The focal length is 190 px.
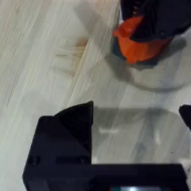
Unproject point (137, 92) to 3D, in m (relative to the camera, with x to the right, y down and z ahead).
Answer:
(0.070, -0.006, 0.323)

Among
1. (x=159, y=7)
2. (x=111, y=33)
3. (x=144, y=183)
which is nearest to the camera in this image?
(x=144, y=183)

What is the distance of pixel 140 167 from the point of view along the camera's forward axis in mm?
101

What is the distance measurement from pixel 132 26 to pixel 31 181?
0.619ft

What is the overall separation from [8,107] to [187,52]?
0.320 meters

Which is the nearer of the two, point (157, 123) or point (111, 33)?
point (157, 123)

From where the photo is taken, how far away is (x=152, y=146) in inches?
12.20

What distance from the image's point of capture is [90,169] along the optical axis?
0.338 ft

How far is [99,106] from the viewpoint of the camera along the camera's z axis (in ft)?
1.064

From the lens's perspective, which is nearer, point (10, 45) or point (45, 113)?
point (45, 113)

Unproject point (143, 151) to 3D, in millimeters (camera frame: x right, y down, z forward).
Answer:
(77, 90, 310)

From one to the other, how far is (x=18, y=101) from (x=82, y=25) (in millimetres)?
175

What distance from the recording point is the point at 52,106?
33.1 centimetres

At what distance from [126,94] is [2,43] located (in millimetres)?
242

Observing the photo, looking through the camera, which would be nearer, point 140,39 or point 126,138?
point 140,39

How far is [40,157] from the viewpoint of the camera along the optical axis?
0.398 feet

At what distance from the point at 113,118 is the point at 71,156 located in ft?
0.672

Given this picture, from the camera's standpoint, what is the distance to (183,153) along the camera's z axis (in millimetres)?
305

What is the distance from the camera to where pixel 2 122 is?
0.335 meters

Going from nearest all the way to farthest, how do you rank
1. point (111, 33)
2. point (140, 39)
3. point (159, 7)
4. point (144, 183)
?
1. point (144, 183)
2. point (159, 7)
3. point (140, 39)
4. point (111, 33)

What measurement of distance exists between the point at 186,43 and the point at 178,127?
140 millimetres

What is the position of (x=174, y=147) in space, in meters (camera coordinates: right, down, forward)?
(0.125, 0.083, 0.307)

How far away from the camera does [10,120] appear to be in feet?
1.096
